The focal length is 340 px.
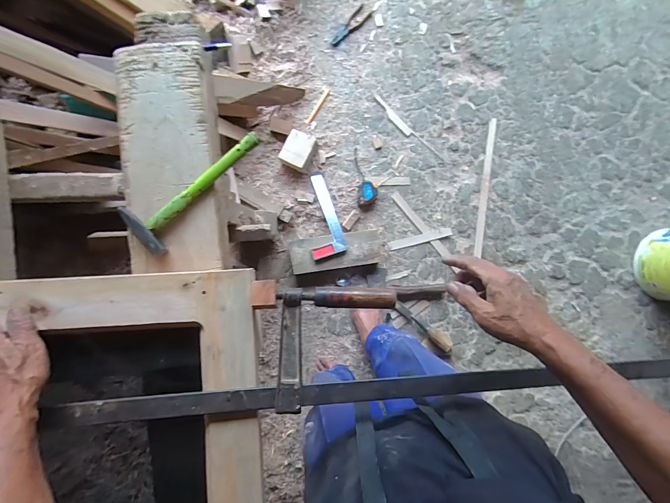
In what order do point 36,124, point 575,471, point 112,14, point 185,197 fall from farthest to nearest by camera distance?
point 575,471 > point 112,14 > point 36,124 > point 185,197

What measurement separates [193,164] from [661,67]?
1642mm

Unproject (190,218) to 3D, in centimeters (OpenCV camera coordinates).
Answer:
(-22.8, -5.2, 53.7)

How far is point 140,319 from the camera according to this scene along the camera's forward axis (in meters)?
0.452

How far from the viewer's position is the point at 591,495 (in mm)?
1169

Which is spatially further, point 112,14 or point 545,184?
point 545,184

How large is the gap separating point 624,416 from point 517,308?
0.130 metres

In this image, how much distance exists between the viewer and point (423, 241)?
123.8cm

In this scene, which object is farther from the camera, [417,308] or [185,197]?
[417,308]

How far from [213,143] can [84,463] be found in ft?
3.042

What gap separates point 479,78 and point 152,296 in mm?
1302

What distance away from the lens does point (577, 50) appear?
4.046 ft

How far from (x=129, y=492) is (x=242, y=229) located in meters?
0.817

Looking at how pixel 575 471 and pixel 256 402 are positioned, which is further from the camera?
pixel 575 471

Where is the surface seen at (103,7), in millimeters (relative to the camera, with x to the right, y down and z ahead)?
(-641, -676, 945)

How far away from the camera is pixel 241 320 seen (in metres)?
0.449

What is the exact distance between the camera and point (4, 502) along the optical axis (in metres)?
0.304

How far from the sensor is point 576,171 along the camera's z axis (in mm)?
1238

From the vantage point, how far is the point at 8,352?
39.3 centimetres

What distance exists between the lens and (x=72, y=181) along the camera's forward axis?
24.81 inches

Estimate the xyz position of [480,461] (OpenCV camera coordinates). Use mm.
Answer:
(148, 214, 348)

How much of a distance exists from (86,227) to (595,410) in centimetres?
122.4

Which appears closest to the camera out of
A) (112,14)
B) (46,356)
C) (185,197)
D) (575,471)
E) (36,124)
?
(46,356)
